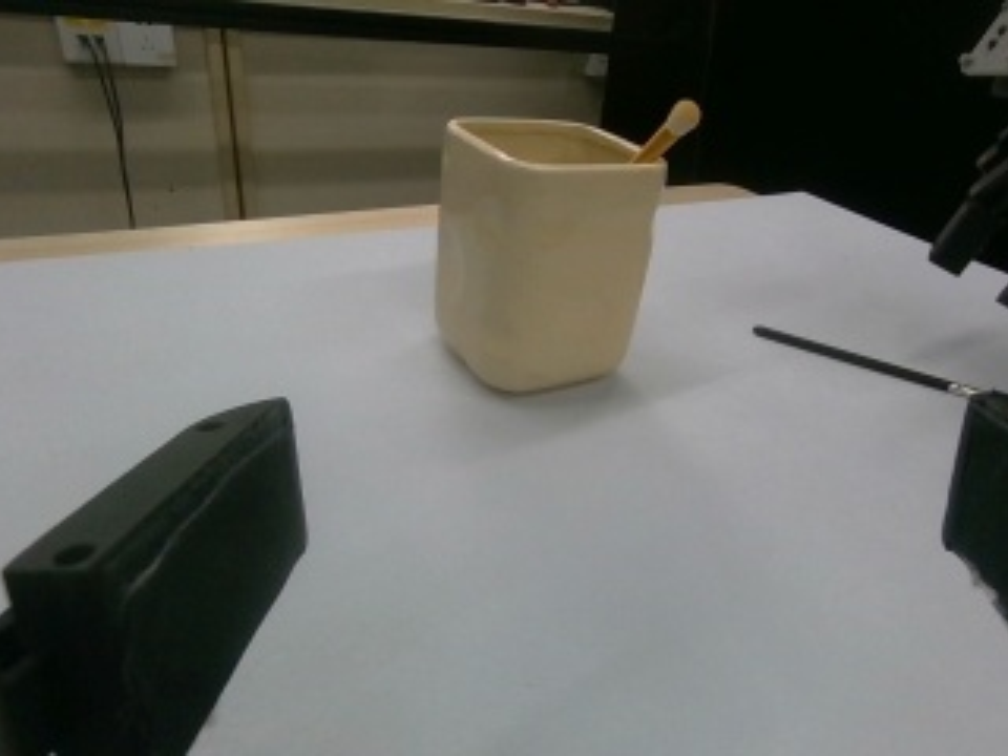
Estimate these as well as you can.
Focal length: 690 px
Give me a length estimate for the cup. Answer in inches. 5.3 in
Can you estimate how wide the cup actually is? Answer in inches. 3.8 in
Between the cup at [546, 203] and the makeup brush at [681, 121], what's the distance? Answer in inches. 2.8 in
